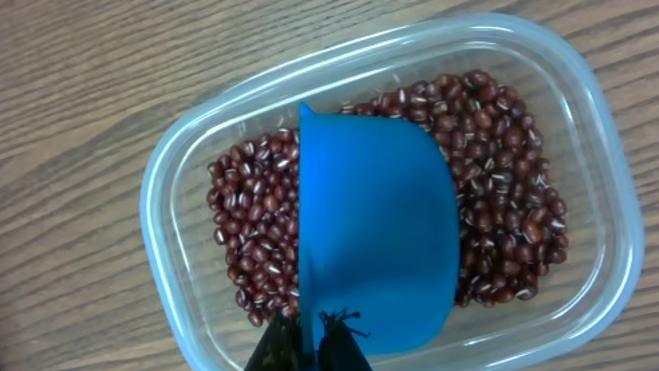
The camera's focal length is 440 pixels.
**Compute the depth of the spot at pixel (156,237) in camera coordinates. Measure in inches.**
5.9 in.

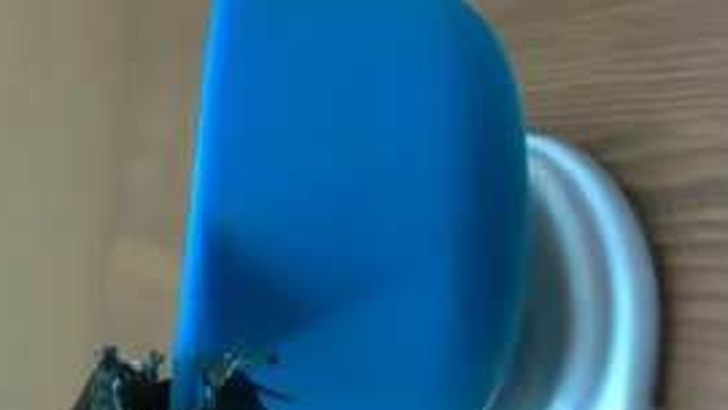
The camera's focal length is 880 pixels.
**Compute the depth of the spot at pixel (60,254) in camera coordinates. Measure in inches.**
42.5 in.

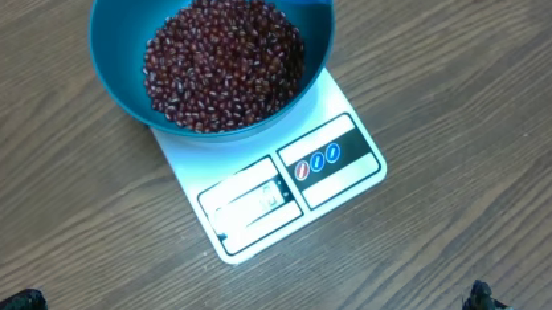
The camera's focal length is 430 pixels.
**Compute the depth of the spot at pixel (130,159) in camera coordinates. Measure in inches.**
14.5 in.

